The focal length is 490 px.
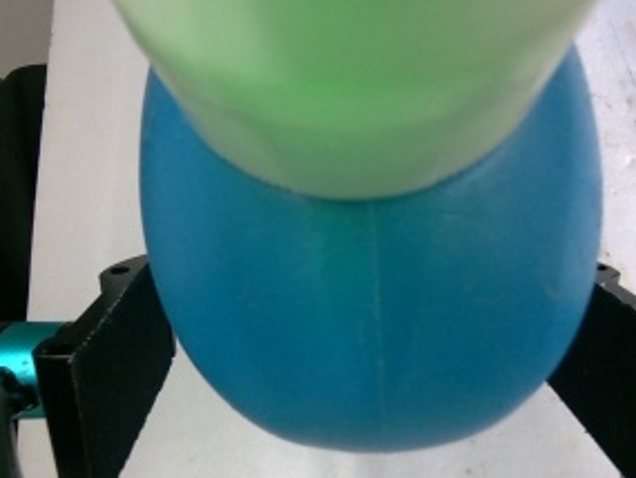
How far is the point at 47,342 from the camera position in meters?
0.067

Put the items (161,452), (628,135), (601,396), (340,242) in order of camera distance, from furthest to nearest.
(628,135), (161,452), (601,396), (340,242)

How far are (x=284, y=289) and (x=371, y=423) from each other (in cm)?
2.3

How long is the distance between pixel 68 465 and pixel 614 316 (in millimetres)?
87

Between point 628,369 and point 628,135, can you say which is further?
point 628,135

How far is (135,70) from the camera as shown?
0.264 meters

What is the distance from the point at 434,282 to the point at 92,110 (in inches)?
9.91

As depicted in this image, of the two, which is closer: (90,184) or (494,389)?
(494,389)

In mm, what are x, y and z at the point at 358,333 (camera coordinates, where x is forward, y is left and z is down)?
(61, -5, 12)

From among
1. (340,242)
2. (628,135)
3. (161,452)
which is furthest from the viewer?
(628,135)

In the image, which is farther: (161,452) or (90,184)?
(90,184)

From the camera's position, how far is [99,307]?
0.250 ft

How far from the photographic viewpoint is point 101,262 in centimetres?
22.7

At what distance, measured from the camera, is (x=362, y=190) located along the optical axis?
55 mm

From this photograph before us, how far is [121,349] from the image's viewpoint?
0.078 m

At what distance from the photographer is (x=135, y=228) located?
0.232m

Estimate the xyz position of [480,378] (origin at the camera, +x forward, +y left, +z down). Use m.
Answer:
(0.066, -0.022, 0.019)

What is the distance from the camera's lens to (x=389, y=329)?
0.200 ft

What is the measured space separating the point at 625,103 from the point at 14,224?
31.3 cm

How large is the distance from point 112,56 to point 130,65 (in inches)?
0.53

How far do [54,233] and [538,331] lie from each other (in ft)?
0.764

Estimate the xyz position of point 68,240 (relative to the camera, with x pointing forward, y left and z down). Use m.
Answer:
(0.233, 0.123, 0.001)

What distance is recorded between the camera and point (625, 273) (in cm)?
20.6
